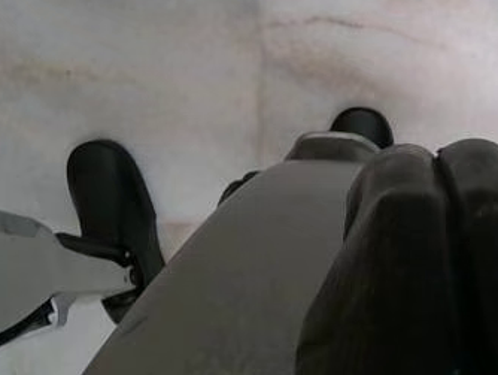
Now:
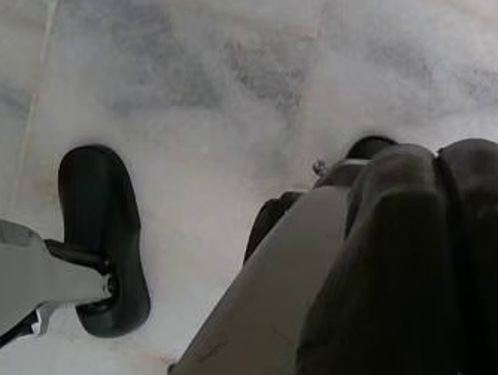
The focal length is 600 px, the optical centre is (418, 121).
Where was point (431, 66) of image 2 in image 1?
out of view
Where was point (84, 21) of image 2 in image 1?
out of view
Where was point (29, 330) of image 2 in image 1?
moved
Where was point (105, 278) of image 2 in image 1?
moved
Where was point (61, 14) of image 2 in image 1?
out of view
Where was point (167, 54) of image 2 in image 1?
out of view
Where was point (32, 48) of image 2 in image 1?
out of view
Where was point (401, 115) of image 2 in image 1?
out of view
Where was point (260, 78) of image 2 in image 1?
out of view
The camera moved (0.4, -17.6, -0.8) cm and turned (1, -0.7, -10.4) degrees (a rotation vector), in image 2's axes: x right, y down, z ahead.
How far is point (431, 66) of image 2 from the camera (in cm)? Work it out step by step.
Same point in image 1: out of view, so can't triangulate
Estimated depth ≈ 60.8 cm
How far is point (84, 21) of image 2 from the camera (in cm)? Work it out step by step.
Same point in image 1: out of view, so can't triangulate
Estimated depth ≈ 60.0 cm
